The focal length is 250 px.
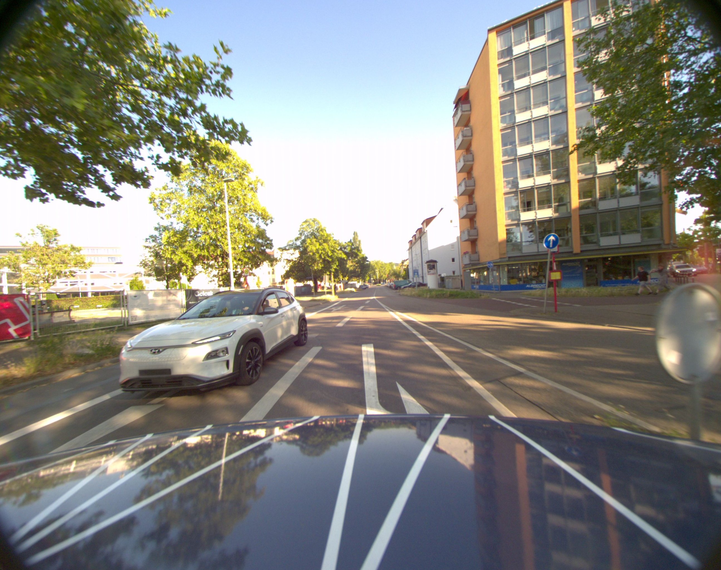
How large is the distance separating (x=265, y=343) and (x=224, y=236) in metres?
17.4

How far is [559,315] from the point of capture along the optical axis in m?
10.3

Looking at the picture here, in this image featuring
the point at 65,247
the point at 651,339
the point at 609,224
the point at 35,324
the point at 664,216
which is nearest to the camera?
the point at 651,339

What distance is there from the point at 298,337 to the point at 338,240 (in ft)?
87.3

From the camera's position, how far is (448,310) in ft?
46.2

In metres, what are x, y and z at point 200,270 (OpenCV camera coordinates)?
(-11.95, -1.28, 18.79)

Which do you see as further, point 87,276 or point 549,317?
point 87,276

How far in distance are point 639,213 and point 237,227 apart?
30.2m

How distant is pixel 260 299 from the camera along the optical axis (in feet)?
17.1

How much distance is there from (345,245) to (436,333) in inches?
998

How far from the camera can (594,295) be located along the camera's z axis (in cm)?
1611

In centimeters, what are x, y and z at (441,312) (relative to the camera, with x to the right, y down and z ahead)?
(416, 127, 1318)

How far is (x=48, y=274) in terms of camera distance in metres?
23.4

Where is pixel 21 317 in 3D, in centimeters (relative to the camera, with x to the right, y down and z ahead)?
(-1096, 94, 816)

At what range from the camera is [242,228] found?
65.0ft

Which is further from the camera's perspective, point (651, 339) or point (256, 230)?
point (256, 230)

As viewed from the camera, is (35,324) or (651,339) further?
(35,324)

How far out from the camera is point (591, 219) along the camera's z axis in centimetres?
2065

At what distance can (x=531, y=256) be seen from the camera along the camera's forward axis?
21438 millimetres

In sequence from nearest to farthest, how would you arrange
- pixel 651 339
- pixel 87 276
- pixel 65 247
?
pixel 651 339 → pixel 65 247 → pixel 87 276

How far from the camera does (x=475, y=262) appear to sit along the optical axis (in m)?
28.1

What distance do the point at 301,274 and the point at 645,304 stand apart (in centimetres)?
4198

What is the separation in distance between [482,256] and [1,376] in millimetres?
30469
